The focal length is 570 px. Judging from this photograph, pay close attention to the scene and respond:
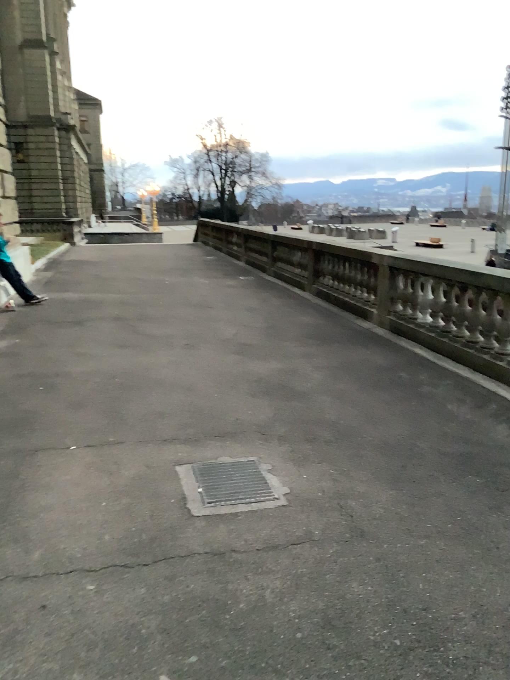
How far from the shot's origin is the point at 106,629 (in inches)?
90.2

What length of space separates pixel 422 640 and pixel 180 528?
4.27 feet

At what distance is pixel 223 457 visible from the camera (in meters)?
3.85

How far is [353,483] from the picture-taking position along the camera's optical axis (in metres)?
3.54

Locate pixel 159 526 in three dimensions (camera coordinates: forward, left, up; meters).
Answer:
(3.01, 0.50, -1.03)

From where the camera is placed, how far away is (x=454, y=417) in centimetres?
468

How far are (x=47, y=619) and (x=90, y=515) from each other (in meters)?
0.78

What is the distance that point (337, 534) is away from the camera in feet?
9.80

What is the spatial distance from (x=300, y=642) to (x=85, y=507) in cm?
148

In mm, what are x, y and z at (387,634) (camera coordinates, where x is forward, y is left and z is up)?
(2311, -547, -1236)

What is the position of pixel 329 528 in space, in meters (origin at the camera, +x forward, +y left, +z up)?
(3.03, -0.40, -1.05)

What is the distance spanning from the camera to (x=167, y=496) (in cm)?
331

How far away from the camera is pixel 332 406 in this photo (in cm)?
482

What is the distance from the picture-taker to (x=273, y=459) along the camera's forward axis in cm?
384

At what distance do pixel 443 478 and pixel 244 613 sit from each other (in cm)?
179

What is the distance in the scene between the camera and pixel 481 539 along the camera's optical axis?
2.98m
